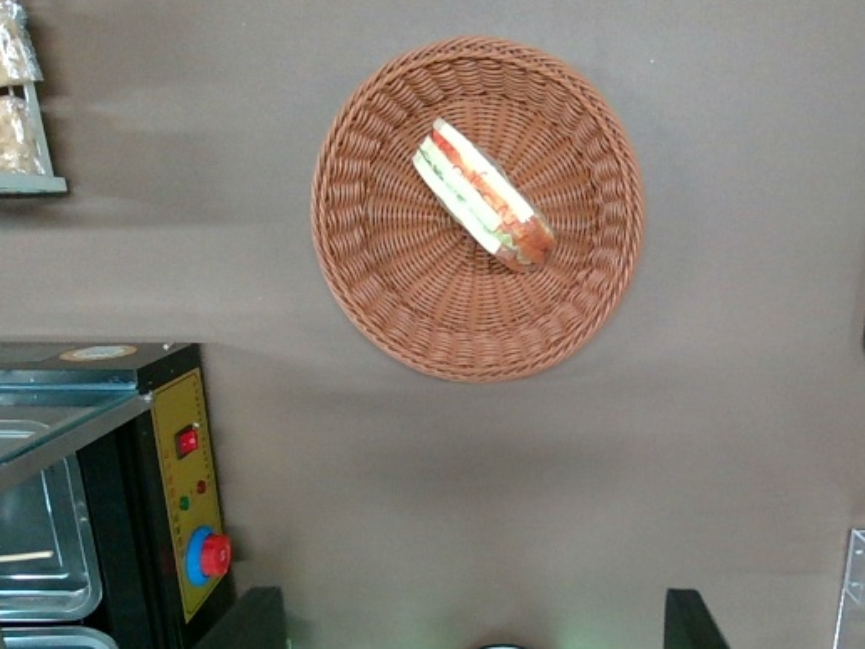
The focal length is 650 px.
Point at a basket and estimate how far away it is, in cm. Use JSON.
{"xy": [420, 290], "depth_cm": 62.9}
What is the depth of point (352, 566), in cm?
72.5
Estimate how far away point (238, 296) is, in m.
0.638
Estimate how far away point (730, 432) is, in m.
0.692
